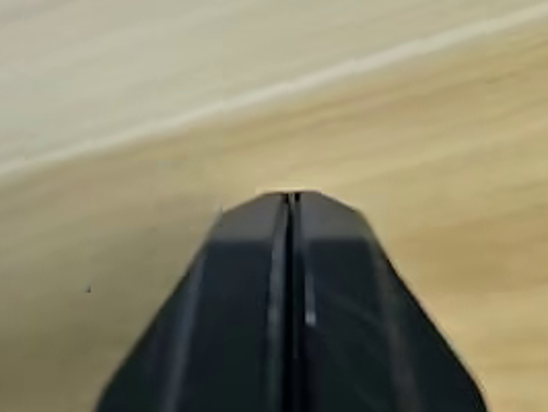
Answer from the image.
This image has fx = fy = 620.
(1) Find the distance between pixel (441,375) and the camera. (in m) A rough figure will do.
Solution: Pixel (441,375) sits about 0.07 metres away.
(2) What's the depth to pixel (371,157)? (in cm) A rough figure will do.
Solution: Roughly 13 centimetres.
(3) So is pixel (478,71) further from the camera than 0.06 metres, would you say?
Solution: Yep
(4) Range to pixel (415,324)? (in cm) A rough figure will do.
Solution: 7 centimetres.
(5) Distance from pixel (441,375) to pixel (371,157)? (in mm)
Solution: Around 68 millimetres, point to point.
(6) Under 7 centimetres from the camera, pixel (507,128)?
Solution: Nope
